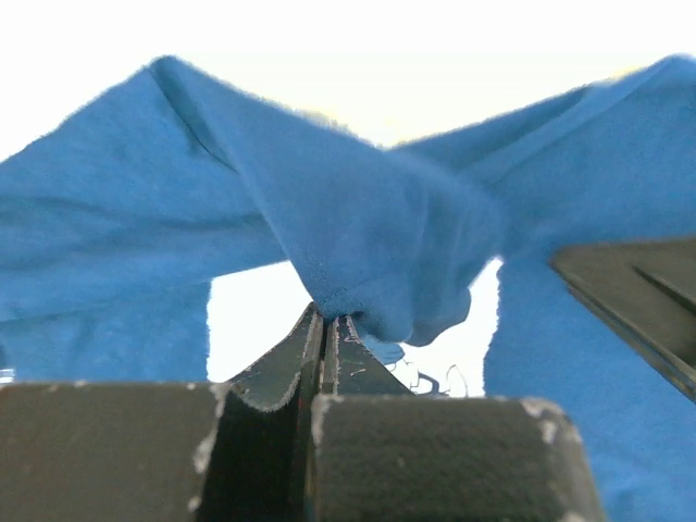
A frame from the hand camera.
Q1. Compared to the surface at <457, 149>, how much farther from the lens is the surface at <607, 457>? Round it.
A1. Close to 7 cm.

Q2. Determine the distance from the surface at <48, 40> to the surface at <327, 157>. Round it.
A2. About 15 cm, straight-line.

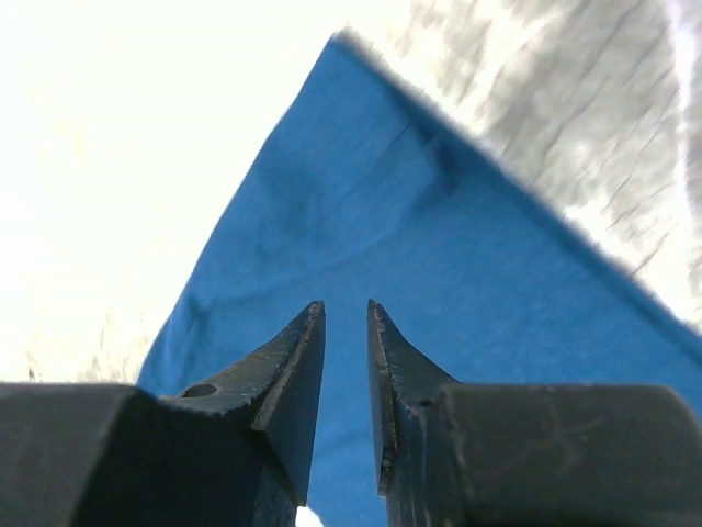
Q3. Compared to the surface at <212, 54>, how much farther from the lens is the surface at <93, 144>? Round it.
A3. Close to 5 cm.

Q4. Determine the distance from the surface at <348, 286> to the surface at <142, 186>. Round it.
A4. About 14 cm, straight-line.

